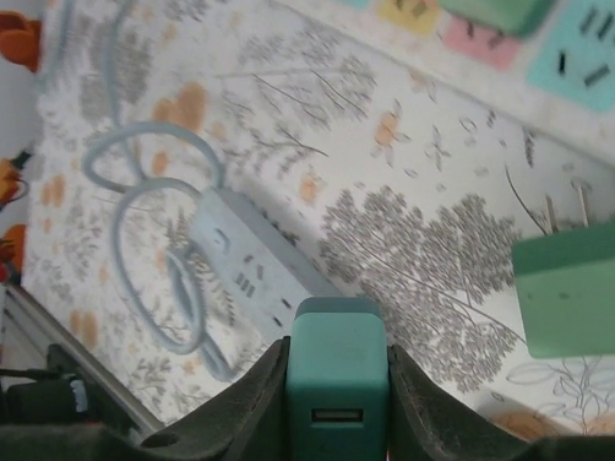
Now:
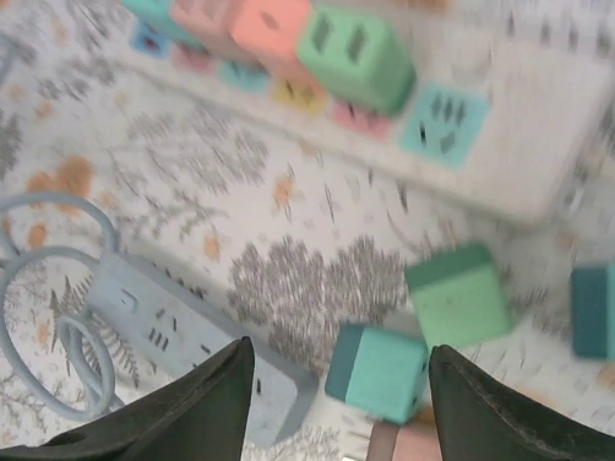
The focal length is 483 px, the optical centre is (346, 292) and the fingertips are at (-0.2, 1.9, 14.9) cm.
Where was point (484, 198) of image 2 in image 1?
out of view
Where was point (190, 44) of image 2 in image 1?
out of view
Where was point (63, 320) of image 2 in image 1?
[166, 253]
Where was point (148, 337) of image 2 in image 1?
[236, 281]
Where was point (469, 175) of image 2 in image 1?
out of view
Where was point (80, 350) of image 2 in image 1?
[179, 284]
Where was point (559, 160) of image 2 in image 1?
out of view
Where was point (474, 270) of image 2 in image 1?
[608, 259]
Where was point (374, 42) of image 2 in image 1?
out of view
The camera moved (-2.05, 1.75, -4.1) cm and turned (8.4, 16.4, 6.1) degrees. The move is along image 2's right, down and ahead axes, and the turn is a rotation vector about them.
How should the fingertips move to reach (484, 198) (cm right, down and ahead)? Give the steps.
Match in image 1: out of view, so can't triangulate
Depth ≈ 21.7 cm
Right of the camera = (x - centre x) * depth / focal length = (484 - 346) * 21.7 / 483 = 6.2 cm
Down from the camera = (y - centre y) * depth / focal length = (198 - 292) * 21.7 / 483 = -4.2 cm
Offset = (right, down, depth) - fingertips = (6.2, -4.2, 21.7) - (-0.2, 1.9, 14.9) = (6.4, -6.1, 6.8) cm
Is that point where the fingertips would close? no
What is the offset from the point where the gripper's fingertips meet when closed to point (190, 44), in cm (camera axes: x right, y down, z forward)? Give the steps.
Match in image 1: out of view, so can't triangulate
Depth ≈ 28.0 cm
Right of the camera ≈ -9.2 cm
Down from the camera ≈ -14.5 cm
Offset = (right, down, depth) - fingertips = (-9.2, -14.5, 28.0) - (-0.2, 1.9, 14.9) = (-9.0, -16.4, 13.1) cm
Is that point where the fingertips would close? no
